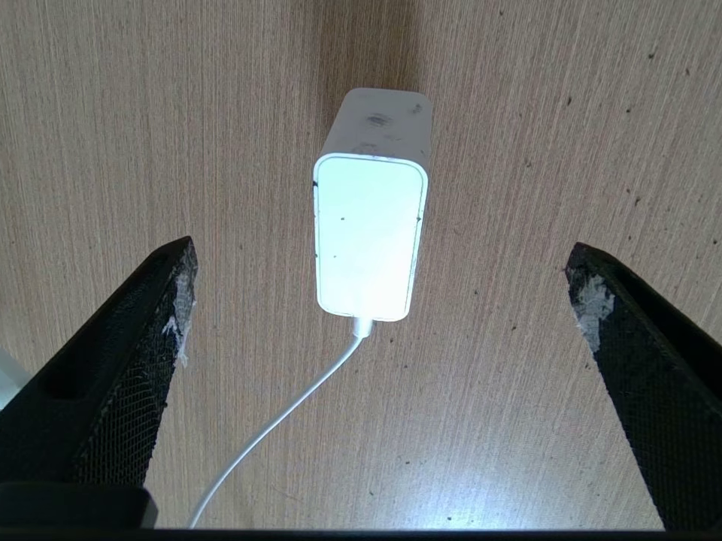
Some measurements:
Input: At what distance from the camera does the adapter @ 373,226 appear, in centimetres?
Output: 13.2 centimetres from the camera.
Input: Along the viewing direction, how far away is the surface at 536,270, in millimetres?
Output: It's roughly 187 millimetres from the lens.
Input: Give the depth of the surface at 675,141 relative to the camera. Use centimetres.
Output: 16.6 centimetres.
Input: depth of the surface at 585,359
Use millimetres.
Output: It's 199 millimetres away.
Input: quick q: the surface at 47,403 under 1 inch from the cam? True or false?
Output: False.
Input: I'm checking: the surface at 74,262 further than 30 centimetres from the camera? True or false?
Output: False.
